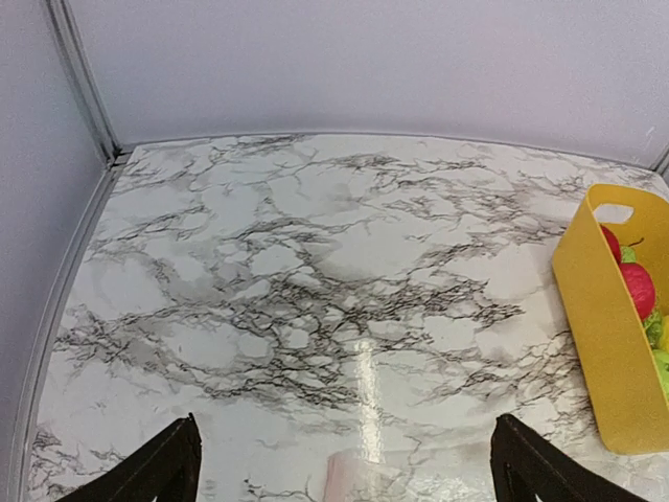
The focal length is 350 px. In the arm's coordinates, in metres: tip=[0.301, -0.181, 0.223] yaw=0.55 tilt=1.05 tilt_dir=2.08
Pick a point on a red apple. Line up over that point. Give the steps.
Red apple: at (638, 279)
Spot straight below the gripper: (330, 466)
Offset right in the image ≈ 0.332 m
Offset up in the image ≈ 0.136 m
Image right, in the arm's axes = (cos(yaw), sin(yaw)) = (cos(0.55), sin(0.55)) = (0.853, 0.523)
Image up, in the arm's axes = (-sin(yaw), cos(yaw)) = (-0.523, 0.853)
Move = offset right * image right + offset up * image up = 0.332 * (0.853, 0.523) + 0.136 * (-0.523, 0.853) = (0.212, 0.290) m
Target = tip + move = (0.301, -0.181) + (0.212, 0.290) = (0.513, 0.109) m
Distance to move = sqrt(0.212^2 + 0.290^2) = 0.359 m
Already lined up (within 0.02 m)? 0.359 >= 0.02, so no
